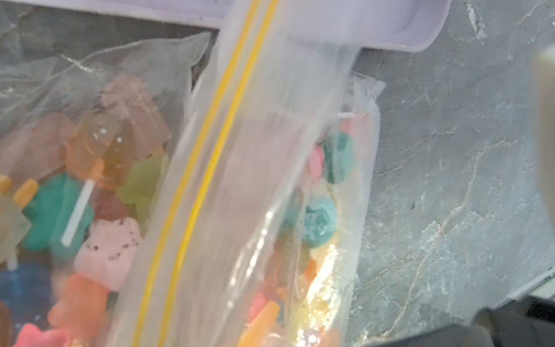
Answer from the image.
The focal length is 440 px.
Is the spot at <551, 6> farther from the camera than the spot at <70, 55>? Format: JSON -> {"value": true}
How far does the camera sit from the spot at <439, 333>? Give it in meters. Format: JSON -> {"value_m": 0.113}
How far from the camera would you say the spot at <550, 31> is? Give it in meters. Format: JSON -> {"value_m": 0.432}
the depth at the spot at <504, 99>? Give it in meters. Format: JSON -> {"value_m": 0.386}
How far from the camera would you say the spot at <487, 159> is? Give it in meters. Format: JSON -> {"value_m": 0.382}
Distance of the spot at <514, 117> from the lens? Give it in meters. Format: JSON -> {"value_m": 0.407}
